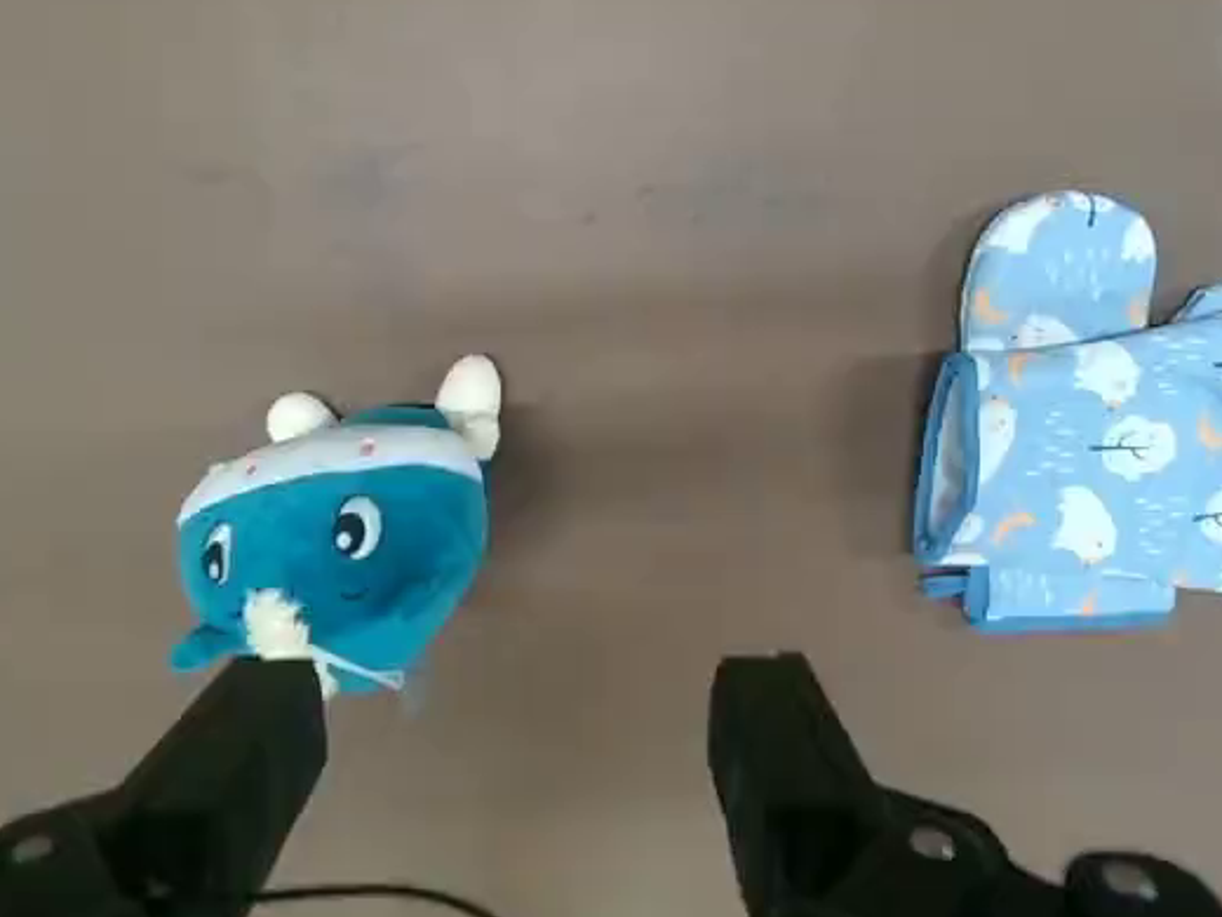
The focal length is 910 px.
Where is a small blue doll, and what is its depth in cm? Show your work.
Location: (332, 546)
Endpoints: (179, 515), (484, 530)
Span in the image = sqrt((484 - 179)^2 + (530 - 515)^2) = 305 px
Physical span: about 13.4 cm
Depth = focal length * physical span / span in the image = 910 * 13.4 / 305 = 40.0 cm
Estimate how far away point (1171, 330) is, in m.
0.51
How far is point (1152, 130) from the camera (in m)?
0.51
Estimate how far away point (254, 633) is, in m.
0.35
